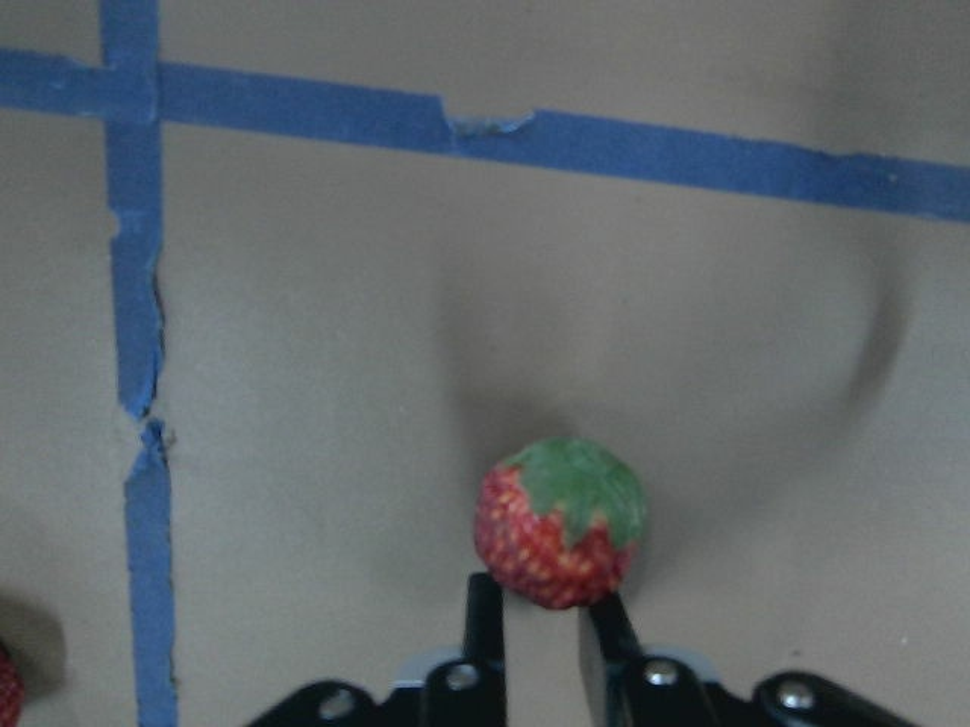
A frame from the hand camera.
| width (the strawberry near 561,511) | 3 cm |
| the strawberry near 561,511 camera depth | 13 cm |
